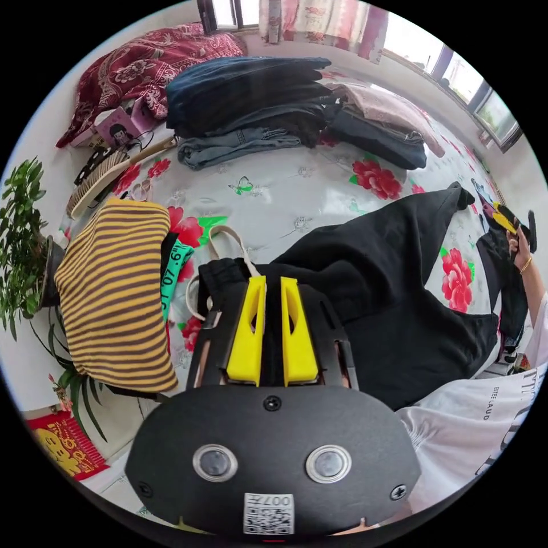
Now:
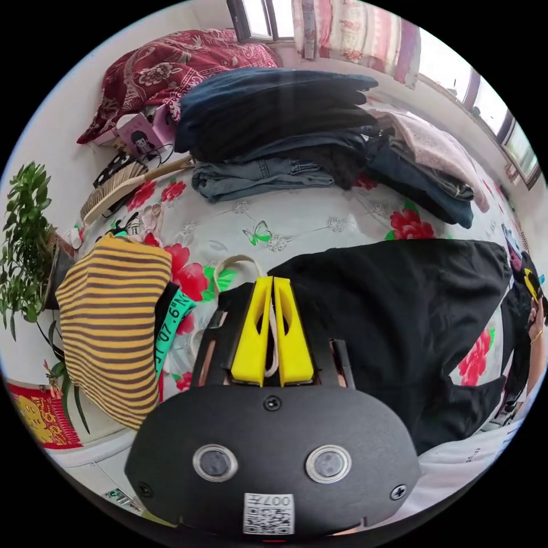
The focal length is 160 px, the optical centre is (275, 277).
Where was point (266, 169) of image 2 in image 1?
[243, 137]
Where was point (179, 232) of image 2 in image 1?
[170, 197]
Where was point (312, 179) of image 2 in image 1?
[282, 141]
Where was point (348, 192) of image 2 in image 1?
[313, 149]
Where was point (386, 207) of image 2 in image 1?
[348, 158]
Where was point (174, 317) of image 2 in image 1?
[176, 260]
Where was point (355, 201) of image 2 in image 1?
[320, 155]
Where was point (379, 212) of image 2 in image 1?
[342, 162]
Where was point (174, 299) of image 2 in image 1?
[175, 245]
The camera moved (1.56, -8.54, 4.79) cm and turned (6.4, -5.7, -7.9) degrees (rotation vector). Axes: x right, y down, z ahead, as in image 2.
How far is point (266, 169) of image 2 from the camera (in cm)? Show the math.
In image 1: (243, 137)
Lens distortion: too large to triangulate
Estimated depth: about 27.5 cm
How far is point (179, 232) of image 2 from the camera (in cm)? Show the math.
In image 1: (170, 197)
Lens distortion: too large to triangulate
Estimated depth: about 29.7 cm
